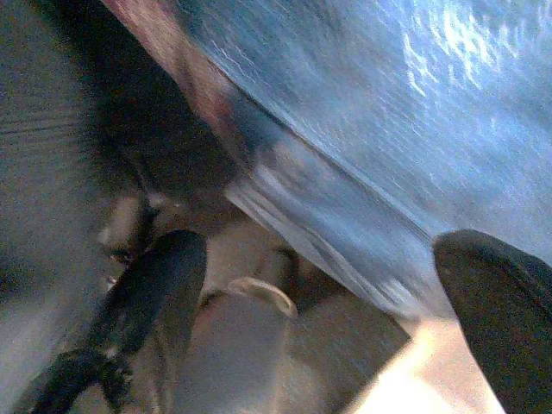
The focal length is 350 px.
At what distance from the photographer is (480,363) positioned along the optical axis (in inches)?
3.31

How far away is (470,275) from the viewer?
0.08 m

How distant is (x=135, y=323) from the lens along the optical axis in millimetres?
60

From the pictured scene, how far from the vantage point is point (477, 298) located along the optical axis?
0.08 meters

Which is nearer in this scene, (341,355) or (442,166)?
(442,166)

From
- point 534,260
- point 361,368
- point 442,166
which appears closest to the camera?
point 534,260

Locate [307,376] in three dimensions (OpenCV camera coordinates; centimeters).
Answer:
(5.4, 30.1, 60.5)

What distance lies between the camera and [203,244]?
9.9 cm

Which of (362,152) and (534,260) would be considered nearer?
(534,260)

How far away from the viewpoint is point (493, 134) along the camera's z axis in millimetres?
90

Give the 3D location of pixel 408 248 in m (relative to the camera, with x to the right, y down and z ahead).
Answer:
(0.062, 0.021, 0.164)

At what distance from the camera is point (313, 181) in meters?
0.16

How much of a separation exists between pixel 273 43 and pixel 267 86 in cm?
1.8

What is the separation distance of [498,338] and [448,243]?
0.96 inches

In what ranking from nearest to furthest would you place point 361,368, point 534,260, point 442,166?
1. point 534,260
2. point 442,166
3. point 361,368

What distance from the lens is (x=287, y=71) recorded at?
10.9 cm

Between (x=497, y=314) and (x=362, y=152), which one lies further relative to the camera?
(x=362, y=152)

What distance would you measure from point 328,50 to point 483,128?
0.05 m

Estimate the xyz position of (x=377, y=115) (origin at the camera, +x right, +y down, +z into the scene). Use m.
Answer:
(0.030, -0.026, 0.105)

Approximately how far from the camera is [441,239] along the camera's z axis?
3.79 inches

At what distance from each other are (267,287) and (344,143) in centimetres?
22.8

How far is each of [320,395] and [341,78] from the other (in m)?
0.62

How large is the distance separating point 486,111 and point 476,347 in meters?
0.06
